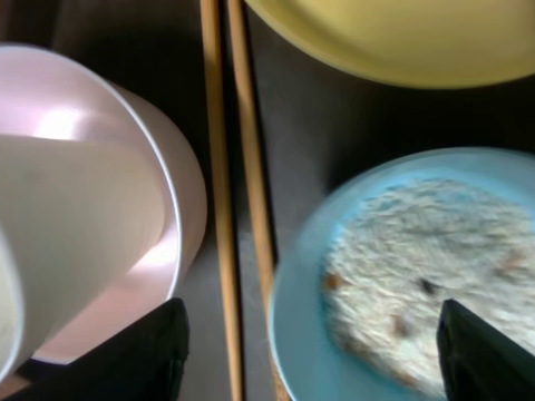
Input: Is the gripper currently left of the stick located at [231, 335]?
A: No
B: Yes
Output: A
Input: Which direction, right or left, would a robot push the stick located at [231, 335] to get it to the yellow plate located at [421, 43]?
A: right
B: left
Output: A
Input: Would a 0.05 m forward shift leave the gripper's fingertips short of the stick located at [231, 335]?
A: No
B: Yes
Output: B
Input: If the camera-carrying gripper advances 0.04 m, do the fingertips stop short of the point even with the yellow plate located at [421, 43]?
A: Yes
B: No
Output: A
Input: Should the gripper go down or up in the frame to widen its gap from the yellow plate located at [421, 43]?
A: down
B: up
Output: A
